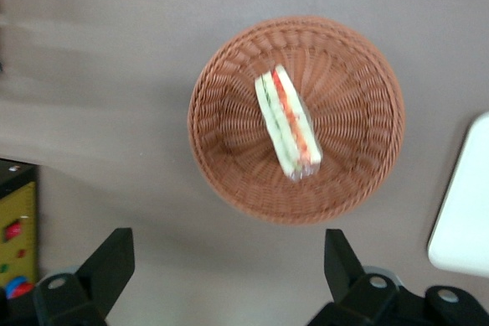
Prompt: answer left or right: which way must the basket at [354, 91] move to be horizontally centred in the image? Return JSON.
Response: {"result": "left"}

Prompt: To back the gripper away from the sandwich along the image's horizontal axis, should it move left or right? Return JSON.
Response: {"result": "left"}

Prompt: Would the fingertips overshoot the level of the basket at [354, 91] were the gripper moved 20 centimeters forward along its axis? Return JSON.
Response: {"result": false}

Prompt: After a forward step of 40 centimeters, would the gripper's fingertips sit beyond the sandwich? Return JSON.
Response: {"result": true}

